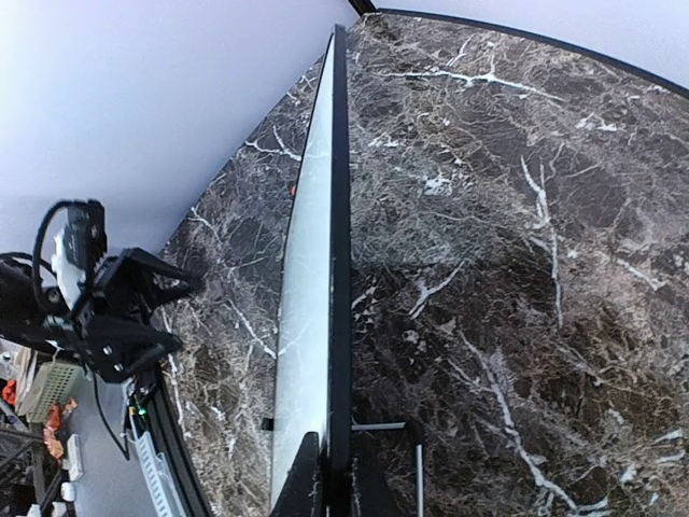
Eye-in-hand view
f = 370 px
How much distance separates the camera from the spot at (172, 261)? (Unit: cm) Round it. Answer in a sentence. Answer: In camera coordinates, the spot at (172, 261) has a depth of 63 cm.
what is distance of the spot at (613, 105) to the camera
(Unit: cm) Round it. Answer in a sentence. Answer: The camera is separated from the spot at (613, 105) by 28 cm.
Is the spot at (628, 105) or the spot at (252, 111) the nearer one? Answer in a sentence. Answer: Of the spot at (628, 105) and the spot at (252, 111), nearest the camera position is the spot at (628, 105).
